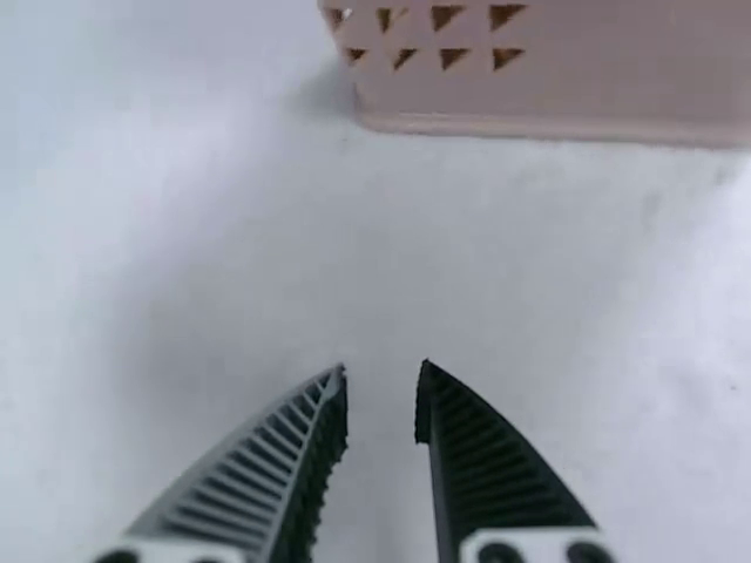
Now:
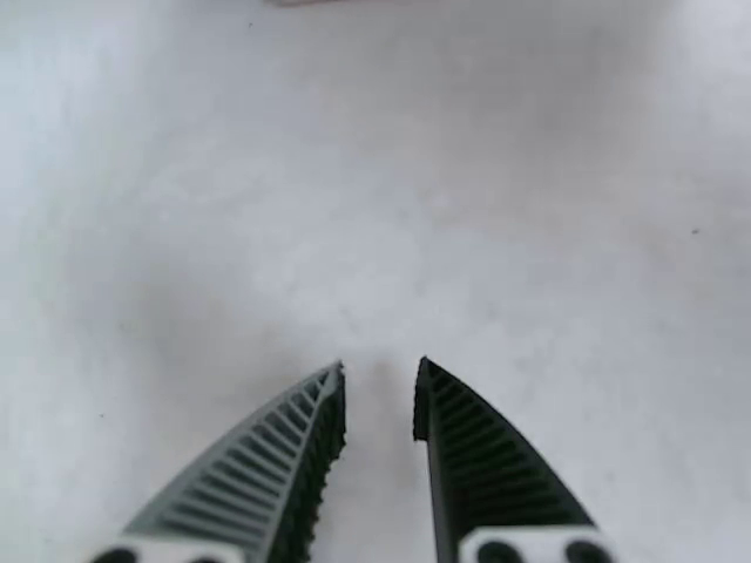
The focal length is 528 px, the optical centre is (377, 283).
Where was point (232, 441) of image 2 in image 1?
on the gripper
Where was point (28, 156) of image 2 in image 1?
[122, 207]
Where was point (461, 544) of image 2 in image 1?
on the gripper
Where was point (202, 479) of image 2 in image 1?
on the gripper
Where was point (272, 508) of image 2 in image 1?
on the gripper
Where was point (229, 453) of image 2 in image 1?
on the gripper
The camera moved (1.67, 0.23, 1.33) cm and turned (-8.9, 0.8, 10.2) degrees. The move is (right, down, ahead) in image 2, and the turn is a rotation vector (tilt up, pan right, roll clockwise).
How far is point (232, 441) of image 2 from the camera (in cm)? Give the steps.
Same point in image 1: it moves with the camera, so can't triangulate
Depth by eye ≈ 10.1 cm
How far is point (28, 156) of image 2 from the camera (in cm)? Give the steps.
Same point in image 1: (122, 207)
Lens distortion: small
Corrected for the turn = (122, 207) rotated by (8.9, -0.8, -10.2) degrees = (88, 170)
Parallax in x = 88 - 28 = 60 px
Pixels from centre = 88 - 377 = -289 px
Depth = (focal length * move right - pixels from centre * move ahead) / parallax = (528 * 1.67 - (-289) * 1.33) / 60 = (881.76 - (-384.37)) / 60 = 1266.13 / 60 = 21.1 cm
